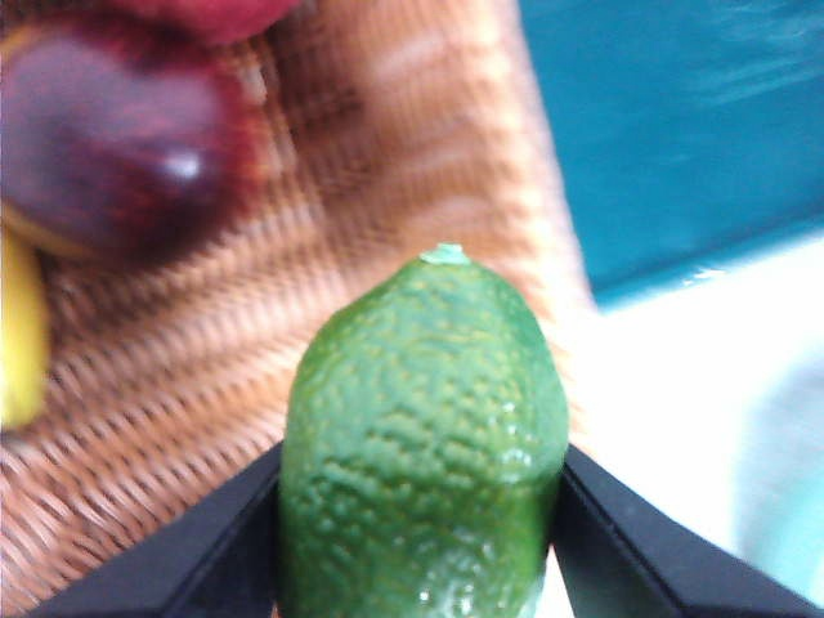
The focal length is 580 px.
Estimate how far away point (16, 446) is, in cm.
18.8
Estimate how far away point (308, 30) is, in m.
0.188
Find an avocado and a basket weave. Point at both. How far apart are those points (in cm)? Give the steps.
Avocado: at (425, 438), depth ≈ 8.1 cm
Basket weave: at (386, 168), depth ≈ 18.9 cm
Gap across the image ≈ 6.5 cm
Depth gap = 18.9 - 8.1 = 10.8 cm
Distance = √(gap across the image² + depth gap²) = √(6.5² + 10.8²) = 12.6 cm
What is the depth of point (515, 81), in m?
0.155
